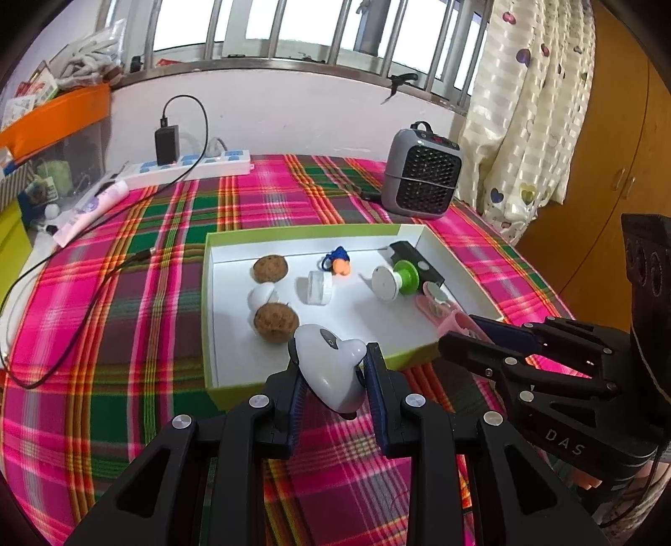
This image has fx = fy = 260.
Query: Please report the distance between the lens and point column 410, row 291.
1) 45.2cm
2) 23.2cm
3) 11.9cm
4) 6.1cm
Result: 2) 23.2cm
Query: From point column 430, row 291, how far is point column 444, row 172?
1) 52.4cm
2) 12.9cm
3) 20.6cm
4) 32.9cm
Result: 3) 20.6cm
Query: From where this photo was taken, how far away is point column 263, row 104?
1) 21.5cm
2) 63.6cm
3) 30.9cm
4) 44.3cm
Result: 4) 44.3cm
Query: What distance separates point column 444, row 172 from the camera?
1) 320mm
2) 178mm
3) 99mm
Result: 1) 320mm
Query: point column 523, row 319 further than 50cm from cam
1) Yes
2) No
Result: 2) No
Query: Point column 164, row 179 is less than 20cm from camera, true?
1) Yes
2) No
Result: 2) No
